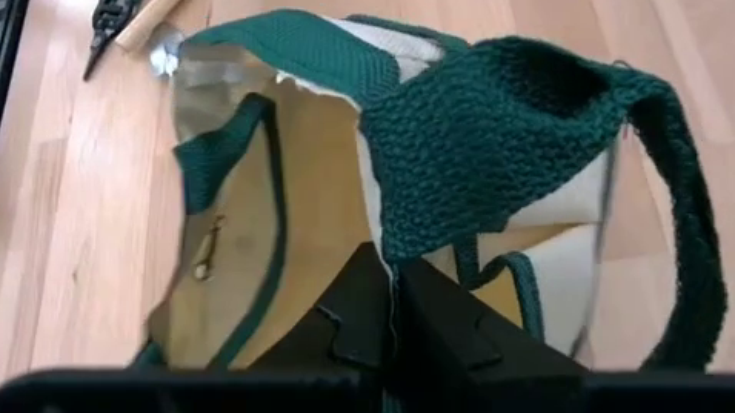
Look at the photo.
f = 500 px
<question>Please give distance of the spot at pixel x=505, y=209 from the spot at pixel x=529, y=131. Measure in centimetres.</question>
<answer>1.6 cm.</answer>
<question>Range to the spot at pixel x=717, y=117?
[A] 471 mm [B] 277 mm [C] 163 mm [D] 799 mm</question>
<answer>B</answer>
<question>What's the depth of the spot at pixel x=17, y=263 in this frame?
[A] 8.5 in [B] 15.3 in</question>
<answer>B</answer>
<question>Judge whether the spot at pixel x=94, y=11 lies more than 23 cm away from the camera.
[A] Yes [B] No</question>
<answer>A</answer>
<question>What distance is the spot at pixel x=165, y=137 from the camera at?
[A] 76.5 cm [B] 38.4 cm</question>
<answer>B</answer>
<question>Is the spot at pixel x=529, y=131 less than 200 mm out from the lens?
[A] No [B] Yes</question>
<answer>B</answer>
